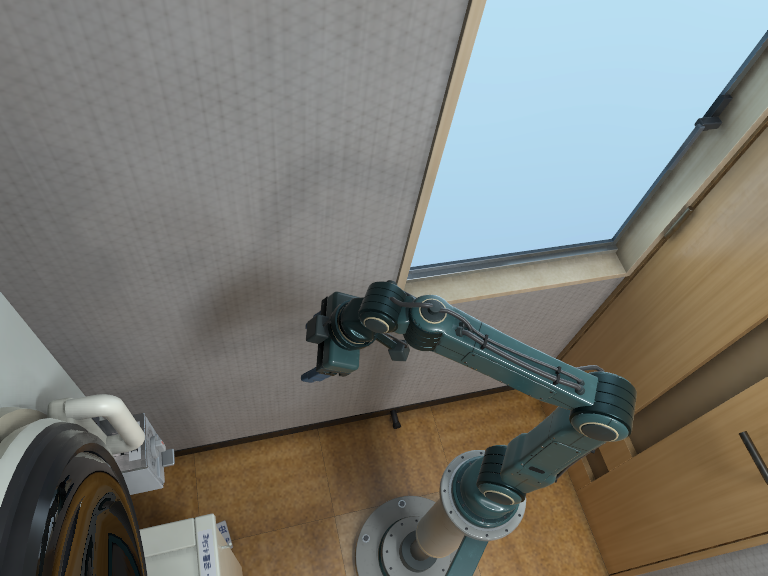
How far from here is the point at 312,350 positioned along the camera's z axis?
5.259 ft

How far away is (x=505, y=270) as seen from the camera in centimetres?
160.1

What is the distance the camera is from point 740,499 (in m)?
1.394

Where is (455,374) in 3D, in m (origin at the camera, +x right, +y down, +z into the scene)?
(0.247, 0.299, 2.040)

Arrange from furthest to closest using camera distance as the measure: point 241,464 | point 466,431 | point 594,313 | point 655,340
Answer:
point 466,431 → point 241,464 → point 594,313 → point 655,340

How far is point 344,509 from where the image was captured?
2.025 meters

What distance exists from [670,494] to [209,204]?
1.449 metres

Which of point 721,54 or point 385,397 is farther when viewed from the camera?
point 385,397

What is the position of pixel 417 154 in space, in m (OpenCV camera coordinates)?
(0.059, -0.234, 1.037)

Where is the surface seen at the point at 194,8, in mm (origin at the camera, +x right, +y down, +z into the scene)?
(-230, -339, 717)

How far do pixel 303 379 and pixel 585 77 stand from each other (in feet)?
2.473

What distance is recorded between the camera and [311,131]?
0.931m

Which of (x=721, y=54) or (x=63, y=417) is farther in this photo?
(x=721, y=54)

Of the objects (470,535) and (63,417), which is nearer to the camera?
(63,417)

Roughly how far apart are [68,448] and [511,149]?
1.006m

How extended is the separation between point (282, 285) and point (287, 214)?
24.3 centimetres

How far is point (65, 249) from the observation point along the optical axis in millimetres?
1024

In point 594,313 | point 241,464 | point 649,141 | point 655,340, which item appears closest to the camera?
point 649,141

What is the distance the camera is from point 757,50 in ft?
3.727

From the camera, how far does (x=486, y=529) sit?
45.72 inches

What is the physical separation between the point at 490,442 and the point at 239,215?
59.38 inches

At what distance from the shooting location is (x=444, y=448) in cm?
218.2

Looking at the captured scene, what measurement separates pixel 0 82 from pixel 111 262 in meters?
0.406
